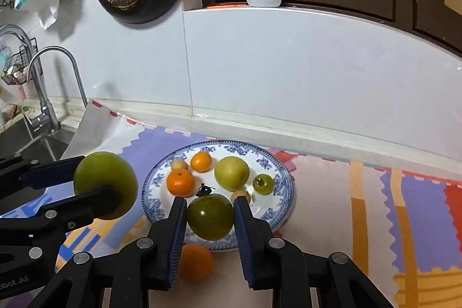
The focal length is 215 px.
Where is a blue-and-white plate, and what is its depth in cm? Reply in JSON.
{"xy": [284, 180], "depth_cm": 30.0}
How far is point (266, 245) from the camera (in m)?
0.08
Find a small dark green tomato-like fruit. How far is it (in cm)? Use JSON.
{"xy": [210, 216], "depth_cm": 11.0}
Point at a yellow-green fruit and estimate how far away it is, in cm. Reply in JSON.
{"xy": [231, 171], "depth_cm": 28.7}
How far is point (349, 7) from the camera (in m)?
0.25
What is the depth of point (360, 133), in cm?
29.8
